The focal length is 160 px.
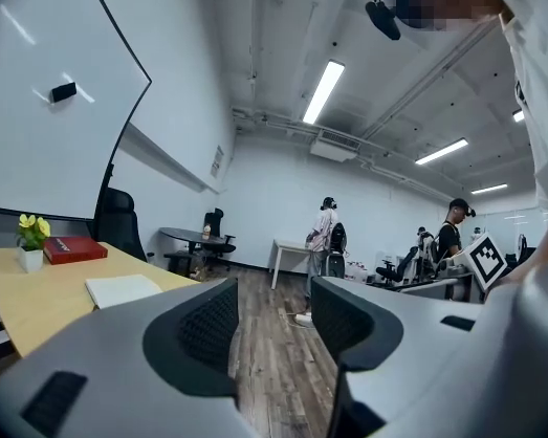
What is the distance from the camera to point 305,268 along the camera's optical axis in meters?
3.54

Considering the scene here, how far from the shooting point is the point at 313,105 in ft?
6.26

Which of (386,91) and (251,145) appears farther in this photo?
(251,145)

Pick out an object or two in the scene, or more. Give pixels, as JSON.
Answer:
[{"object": "small white pot", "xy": [29, 259]}]

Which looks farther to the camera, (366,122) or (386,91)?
(366,122)

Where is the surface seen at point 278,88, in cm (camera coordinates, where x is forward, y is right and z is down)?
(218.4, 5.2, -222.3)

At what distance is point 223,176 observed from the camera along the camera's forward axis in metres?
3.34

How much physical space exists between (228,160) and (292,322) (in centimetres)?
326.0

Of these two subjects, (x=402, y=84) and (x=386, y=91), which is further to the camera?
(x=386, y=91)

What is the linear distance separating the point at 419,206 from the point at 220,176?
568.5 centimetres

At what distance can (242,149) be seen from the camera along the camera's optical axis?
11.379 feet

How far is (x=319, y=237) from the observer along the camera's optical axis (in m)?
2.37

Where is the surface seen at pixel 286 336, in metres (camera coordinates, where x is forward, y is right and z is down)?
(1.390, 0.111, 1.159)

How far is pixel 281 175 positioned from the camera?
3.51m

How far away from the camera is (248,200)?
344.8cm

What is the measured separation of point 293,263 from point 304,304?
1357 mm

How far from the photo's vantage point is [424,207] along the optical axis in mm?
3853

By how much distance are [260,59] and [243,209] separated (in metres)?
2.79
